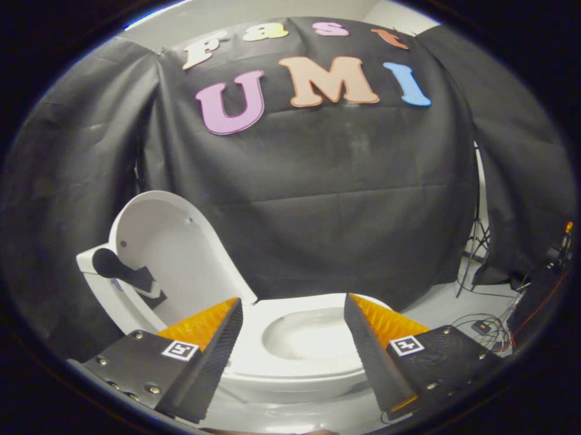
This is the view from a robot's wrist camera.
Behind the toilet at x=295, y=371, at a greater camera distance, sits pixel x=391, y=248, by 444mm.
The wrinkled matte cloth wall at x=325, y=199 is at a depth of 717mm.
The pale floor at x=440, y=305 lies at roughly 709mm from the camera.
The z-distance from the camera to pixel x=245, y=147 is 725mm.
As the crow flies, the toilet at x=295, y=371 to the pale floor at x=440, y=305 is 915mm.
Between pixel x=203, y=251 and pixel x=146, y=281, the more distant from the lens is pixel x=203, y=251.
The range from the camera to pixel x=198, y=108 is 697mm.
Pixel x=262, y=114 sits 681mm from the camera.
